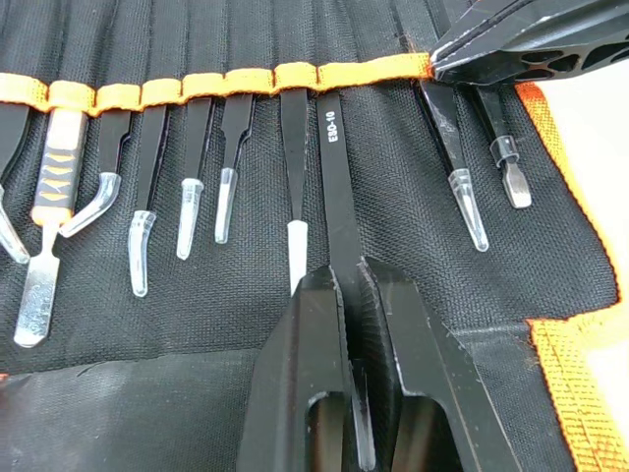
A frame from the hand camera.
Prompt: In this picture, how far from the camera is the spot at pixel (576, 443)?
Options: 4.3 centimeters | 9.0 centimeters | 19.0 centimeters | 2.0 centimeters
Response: 9.0 centimeters

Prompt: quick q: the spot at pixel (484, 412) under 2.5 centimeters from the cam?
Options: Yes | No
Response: No

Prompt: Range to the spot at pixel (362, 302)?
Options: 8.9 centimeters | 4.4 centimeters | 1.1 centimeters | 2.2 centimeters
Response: 8.9 centimeters

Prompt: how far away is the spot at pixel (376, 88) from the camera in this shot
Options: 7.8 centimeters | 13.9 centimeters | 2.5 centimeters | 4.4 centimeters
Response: 13.9 centimeters

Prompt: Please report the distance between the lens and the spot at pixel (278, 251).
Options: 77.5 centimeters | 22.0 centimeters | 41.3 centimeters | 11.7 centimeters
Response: 11.7 centimeters

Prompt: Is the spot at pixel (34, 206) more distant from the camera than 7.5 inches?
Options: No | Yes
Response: No

